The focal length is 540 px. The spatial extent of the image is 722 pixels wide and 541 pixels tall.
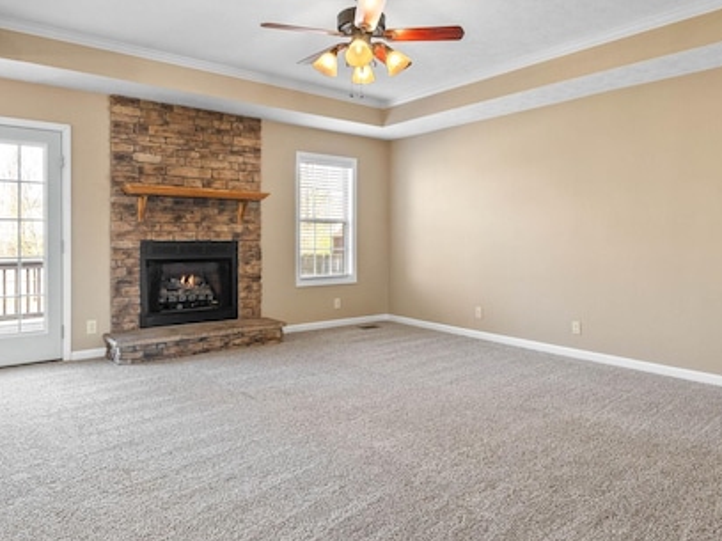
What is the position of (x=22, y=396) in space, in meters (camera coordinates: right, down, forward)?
(-2.45, 0.90, 3.99)

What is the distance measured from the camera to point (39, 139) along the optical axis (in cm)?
480

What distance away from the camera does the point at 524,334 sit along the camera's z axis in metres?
5.78

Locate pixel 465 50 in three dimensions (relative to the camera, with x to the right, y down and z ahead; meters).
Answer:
(0.93, -1.95, 4.62)

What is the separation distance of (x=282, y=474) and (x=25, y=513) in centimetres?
110

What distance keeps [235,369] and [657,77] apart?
4.39m

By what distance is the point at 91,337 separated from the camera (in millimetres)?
5210

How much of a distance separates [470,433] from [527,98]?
11.1 ft

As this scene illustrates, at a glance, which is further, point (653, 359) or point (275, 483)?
point (653, 359)

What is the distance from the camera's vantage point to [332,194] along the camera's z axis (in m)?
6.89

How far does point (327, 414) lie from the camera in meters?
3.63

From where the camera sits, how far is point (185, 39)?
4.42 m

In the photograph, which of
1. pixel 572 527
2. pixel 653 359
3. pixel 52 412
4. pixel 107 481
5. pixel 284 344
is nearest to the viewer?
pixel 572 527

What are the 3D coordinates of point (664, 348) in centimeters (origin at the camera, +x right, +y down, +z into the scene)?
(262, 66, 467)

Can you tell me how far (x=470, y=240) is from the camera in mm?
6306

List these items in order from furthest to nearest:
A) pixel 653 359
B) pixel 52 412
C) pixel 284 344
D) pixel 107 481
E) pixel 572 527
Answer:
pixel 284 344 → pixel 653 359 → pixel 52 412 → pixel 107 481 → pixel 572 527

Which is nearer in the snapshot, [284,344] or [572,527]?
[572,527]

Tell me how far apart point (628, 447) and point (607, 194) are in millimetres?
2679

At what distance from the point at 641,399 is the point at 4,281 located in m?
5.27

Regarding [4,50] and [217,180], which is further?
[217,180]

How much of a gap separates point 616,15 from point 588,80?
752 millimetres

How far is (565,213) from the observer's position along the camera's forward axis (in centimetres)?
533

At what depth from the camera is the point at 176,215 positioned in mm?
5632
